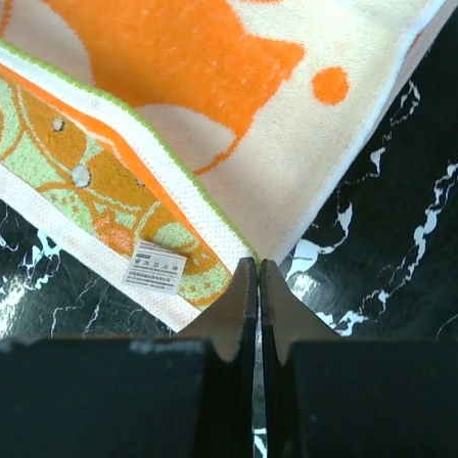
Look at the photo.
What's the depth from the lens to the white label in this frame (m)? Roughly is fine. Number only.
0.22
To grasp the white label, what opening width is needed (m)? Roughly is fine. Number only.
0.03
